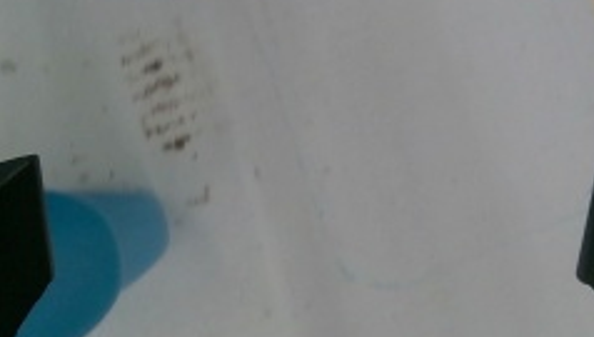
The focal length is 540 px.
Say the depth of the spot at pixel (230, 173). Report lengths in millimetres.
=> 303 mm
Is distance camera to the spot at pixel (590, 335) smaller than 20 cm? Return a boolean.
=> False
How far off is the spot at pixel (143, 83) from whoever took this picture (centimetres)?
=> 29.8 cm
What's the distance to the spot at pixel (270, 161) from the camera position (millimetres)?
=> 307 mm
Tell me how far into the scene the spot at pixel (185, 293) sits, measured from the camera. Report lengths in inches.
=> 11.7 in
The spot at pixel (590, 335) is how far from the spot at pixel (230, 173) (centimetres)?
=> 22.8 cm
